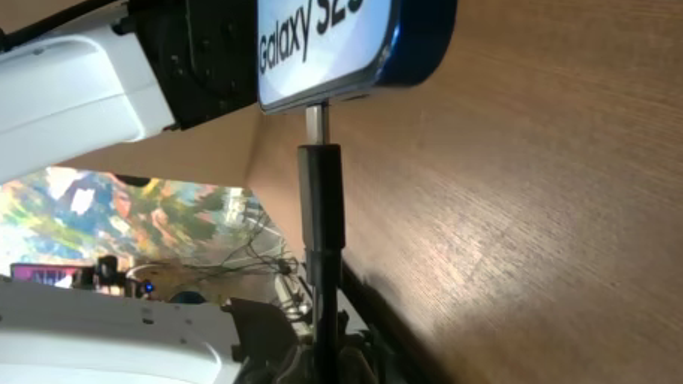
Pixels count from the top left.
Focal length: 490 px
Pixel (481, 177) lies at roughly thirty-eight centimetres from the camera.
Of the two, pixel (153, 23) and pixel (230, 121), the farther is pixel (230, 121).
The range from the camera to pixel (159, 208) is two hundred sixty centimetres.
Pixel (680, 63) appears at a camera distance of twenty-six centimetres.
